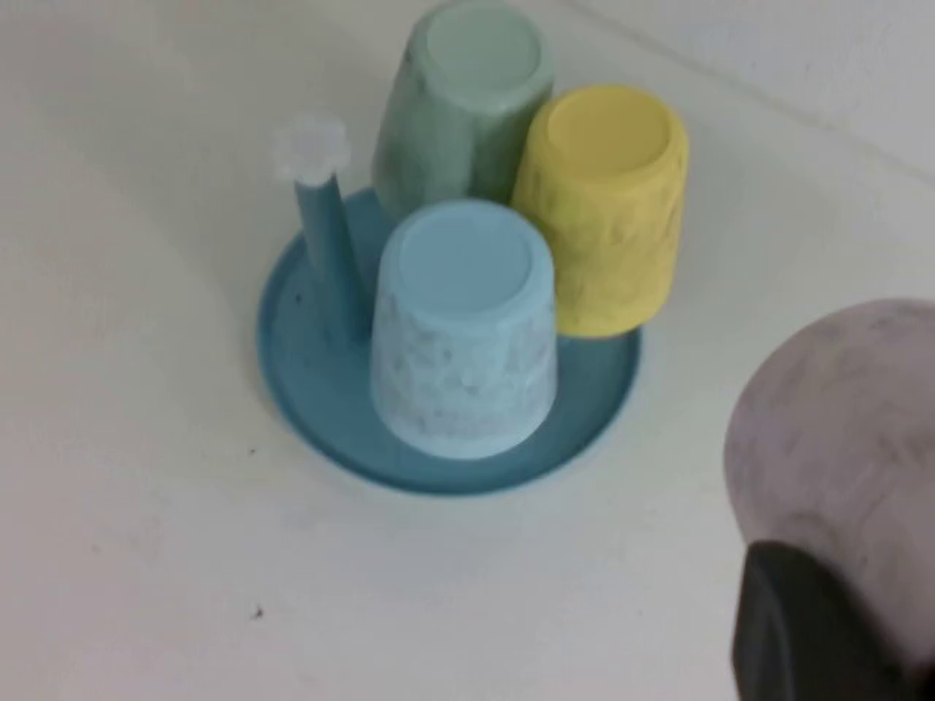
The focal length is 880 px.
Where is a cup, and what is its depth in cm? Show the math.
Position in the image: (605, 159)
Edge pixels: (582, 337), (610, 86)
Size in the image = sqrt((610 - 582)^2 + (337 - 86)^2) = 253 px
Real size ≈ 10.0 cm
Depth = focal length * real size / size in the image = 880 * 10.0 / 253 = 34.8 cm
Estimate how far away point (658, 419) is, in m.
0.431
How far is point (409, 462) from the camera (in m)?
0.412
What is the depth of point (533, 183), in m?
0.329
